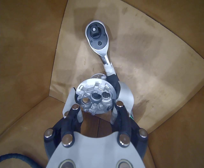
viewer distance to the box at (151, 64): 13.3cm
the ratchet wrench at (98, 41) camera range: 11.1cm
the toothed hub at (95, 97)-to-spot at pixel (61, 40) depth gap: 2.3cm
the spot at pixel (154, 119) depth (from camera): 18.4cm
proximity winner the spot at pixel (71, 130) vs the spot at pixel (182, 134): The spot at pixel (71, 130)
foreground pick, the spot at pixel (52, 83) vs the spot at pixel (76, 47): The spot at pixel (76, 47)
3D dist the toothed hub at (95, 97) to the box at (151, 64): 11.5cm
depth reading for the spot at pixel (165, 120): 18.2cm
